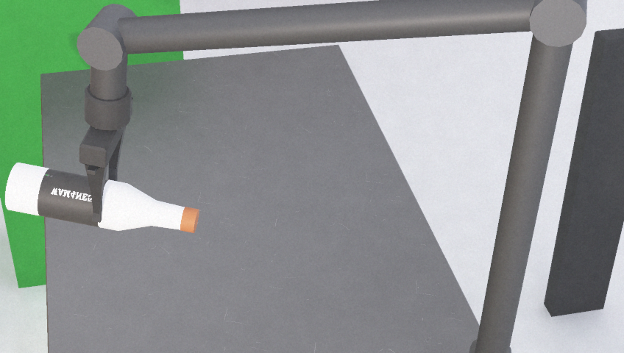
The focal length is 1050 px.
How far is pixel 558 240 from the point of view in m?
2.693

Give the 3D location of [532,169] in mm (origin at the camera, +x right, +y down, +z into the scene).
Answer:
(232, -7, 1109)

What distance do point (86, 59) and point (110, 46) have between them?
0.037 m

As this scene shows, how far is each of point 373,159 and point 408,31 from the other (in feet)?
2.751

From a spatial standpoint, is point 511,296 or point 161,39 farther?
point 511,296

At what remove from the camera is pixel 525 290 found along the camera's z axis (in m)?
2.888

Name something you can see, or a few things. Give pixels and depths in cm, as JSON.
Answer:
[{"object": "bottle", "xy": [78, 205], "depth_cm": 127.5}]

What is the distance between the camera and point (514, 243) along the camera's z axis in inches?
46.02

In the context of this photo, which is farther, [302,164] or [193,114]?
[193,114]

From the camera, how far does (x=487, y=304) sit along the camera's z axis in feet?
4.063

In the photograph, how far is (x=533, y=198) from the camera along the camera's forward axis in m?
1.134

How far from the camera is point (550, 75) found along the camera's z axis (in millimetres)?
1041

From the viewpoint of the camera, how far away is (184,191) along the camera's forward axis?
179.8 centimetres

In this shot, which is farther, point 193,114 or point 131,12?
point 193,114

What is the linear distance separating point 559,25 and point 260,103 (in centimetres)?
108.5

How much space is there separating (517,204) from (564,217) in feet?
5.112

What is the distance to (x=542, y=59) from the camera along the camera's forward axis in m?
1.035

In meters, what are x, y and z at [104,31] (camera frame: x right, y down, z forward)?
(-0.221, -0.154, 1.124)
